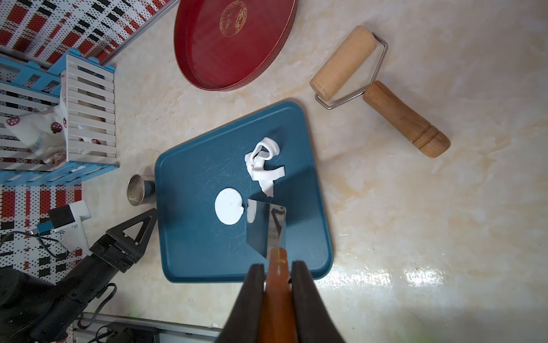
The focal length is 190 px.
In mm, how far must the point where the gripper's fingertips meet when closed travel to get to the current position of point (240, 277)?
289

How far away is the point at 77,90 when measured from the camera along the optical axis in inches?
19.94

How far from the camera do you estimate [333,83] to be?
27.2 cm

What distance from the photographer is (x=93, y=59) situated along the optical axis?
540 mm

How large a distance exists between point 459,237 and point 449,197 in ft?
0.147

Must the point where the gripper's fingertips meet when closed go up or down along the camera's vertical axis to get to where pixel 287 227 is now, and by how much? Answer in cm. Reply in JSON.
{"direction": "down", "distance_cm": 3.9}

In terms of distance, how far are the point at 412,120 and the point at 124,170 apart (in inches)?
26.39

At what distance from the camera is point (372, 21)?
0.286m

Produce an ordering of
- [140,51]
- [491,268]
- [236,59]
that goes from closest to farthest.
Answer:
[491,268] < [236,59] < [140,51]

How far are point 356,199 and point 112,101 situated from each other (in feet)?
2.352

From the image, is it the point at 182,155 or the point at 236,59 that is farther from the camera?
the point at 182,155

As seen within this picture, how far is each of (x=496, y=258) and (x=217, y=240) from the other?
0.396 m

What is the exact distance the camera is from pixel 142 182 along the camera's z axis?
1.453 ft

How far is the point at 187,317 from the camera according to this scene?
0.399 meters

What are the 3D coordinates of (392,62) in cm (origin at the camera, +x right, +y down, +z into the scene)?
(16.5, -14.0, 27.0)

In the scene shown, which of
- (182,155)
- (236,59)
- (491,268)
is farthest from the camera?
(182,155)

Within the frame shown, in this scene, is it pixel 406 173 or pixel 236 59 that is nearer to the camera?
pixel 406 173

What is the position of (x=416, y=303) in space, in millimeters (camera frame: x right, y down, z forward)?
(177, 158, 240)

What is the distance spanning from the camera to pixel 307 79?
32.3 centimetres

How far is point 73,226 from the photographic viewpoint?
31.5 cm

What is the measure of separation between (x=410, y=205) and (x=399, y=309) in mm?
126

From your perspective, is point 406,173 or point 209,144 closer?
point 406,173

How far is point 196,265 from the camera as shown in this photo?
0.392 m

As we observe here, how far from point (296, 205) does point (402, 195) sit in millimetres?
148

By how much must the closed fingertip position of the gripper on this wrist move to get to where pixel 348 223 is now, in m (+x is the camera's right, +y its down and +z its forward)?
(0.106, 0.024, 0.186)

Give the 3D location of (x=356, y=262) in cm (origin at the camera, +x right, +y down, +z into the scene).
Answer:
(11.5, 12.5, 27.3)

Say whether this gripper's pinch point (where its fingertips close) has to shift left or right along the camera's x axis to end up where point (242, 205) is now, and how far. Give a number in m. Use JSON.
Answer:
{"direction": "left", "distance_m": 0.062}
